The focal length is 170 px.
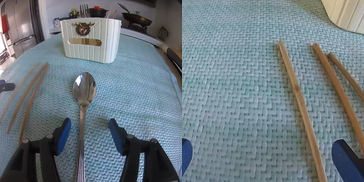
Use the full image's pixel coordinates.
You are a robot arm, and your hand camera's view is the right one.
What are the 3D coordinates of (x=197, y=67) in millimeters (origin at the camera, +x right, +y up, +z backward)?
(-77, 25, -159)

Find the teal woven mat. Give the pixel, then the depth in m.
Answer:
[208, 65], 0.162 m

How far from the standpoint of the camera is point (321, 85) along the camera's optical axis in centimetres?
15.9

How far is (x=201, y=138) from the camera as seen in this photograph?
4.86 inches

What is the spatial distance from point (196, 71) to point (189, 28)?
0.081 meters

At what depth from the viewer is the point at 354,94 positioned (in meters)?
0.157

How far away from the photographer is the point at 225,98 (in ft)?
0.473

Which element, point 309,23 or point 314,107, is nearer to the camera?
point 314,107

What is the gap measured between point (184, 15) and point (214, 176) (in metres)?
0.220

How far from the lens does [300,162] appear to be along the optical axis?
12.0 centimetres

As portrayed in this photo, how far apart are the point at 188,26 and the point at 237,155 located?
178 mm

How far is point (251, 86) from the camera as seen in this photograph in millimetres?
152

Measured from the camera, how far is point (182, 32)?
0.188 meters

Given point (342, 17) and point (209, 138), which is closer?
point (209, 138)

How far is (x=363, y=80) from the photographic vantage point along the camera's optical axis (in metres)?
0.168

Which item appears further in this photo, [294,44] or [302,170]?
[294,44]

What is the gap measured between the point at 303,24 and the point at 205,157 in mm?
192

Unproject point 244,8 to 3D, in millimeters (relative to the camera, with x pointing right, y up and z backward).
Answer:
(-39, 119, -218)
